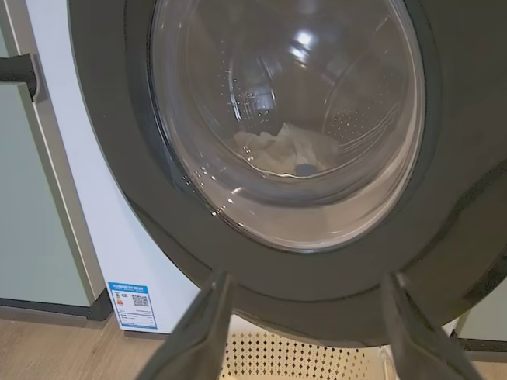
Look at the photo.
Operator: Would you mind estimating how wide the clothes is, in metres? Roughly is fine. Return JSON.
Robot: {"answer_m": 0.07}
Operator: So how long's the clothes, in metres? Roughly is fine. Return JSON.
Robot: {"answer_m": 0.13}
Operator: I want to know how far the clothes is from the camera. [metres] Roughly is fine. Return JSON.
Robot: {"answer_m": 0.50}
